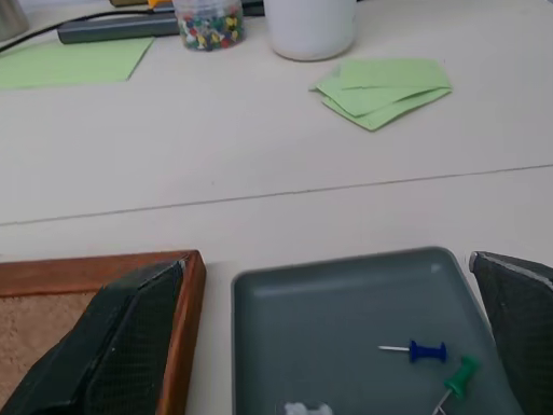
Of the two, the spot at pixel (x=357, y=404) and the spot at pixel (x=301, y=92), which one is farther back?
the spot at pixel (x=301, y=92)

Determine whether the spot at pixel (x=8, y=378) is located at a distance greater than 0.2 m from the camera.
no

Given the spot at pixel (x=218, y=323) and the spot at pixel (x=305, y=50), return the one farther from the camera.
the spot at pixel (x=305, y=50)

what depth is the spot at pixel (x=312, y=232) at
0.220 m

If you measured straight from the spot at pixel (x=330, y=406) to the spot at pixel (x=305, y=50) with a ruler, what would you get?
0.300 m

Please report the distance between the lens and the spot at pixel (x=330, y=406).
0.149 m

